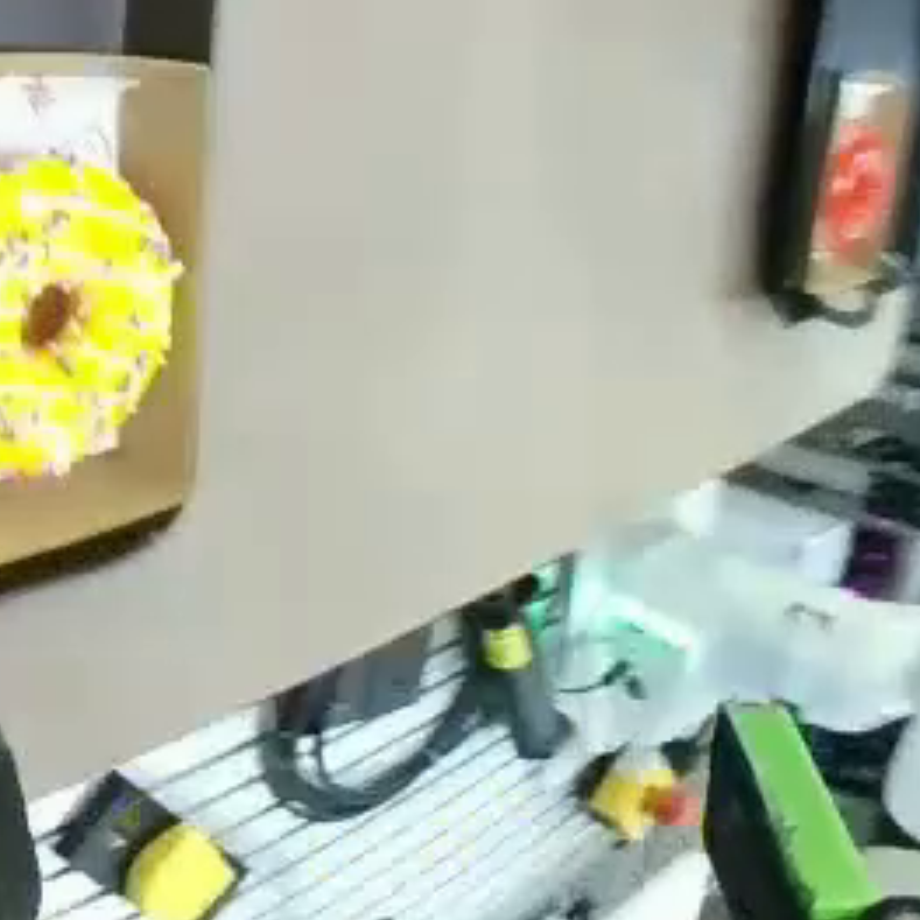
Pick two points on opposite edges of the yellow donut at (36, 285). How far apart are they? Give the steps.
True size: about 9.1 cm
Edge pixels: (9, 469), (53, 160)
Size in the image = sqrt((53 - 9)^2 + (469 - 160)^2) = 312 px
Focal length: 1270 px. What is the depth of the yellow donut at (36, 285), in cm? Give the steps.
Distance from the camera = focal length * true size / size in the image = 1270 * 9.1 / 312 = 37.0 cm
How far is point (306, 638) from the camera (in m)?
0.545
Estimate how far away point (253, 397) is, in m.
0.488
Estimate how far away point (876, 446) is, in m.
2.469
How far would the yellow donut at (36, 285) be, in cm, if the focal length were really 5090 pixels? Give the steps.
Distance from the camera = focal length * true size / size in the image = 5090 * 9.1 / 312 = 148.5 cm
